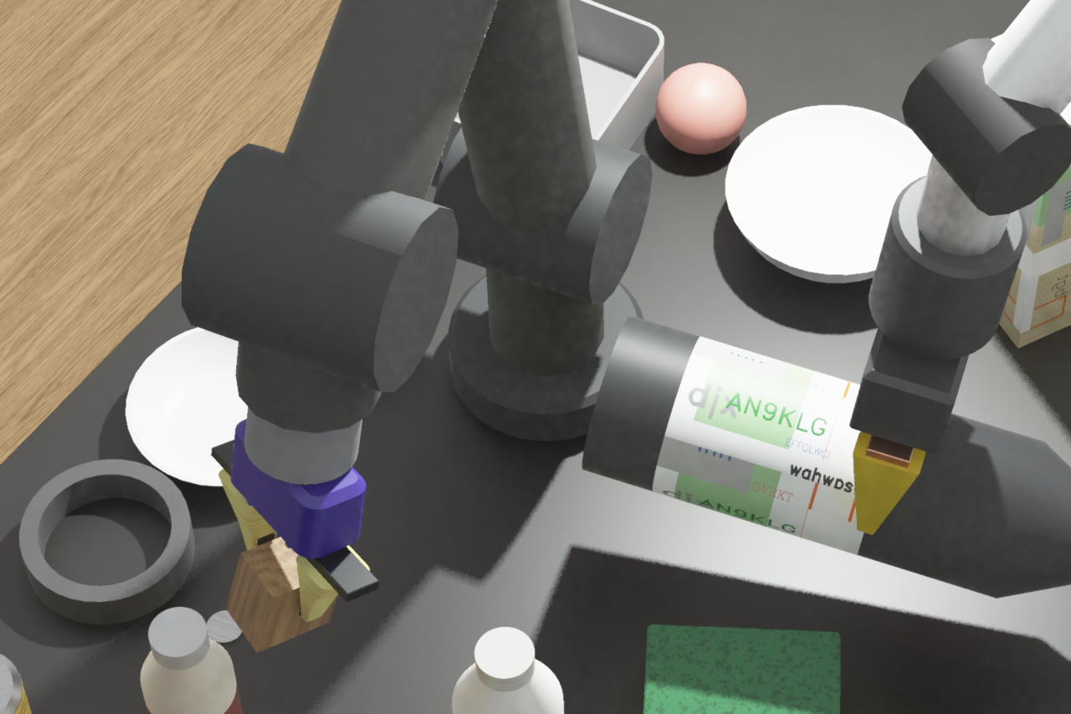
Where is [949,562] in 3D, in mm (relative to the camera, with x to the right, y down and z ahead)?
(218, 108, 1656)

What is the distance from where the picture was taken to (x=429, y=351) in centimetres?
188.3

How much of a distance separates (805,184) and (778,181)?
1.8 cm

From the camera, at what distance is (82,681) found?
68.97 inches

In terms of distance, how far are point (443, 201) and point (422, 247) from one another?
0.333 m

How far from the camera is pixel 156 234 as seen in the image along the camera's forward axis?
3071mm

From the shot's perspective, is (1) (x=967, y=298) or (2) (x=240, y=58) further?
(2) (x=240, y=58)

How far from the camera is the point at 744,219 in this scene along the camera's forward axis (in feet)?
6.253

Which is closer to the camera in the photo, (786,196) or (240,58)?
(786,196)

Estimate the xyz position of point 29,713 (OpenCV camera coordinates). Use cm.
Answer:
(-26.0, 18.4, 161.9)

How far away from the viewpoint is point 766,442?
1655mm

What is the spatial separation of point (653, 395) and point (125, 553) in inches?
13.43

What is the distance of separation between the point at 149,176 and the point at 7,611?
4.514 feet

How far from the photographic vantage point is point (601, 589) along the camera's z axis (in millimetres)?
1780

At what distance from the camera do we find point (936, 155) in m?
1.455

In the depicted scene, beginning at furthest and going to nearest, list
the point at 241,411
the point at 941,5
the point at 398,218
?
the point at 941,5
the point at 241,411
the point at 398,218

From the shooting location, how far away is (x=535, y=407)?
181.5 centimetres
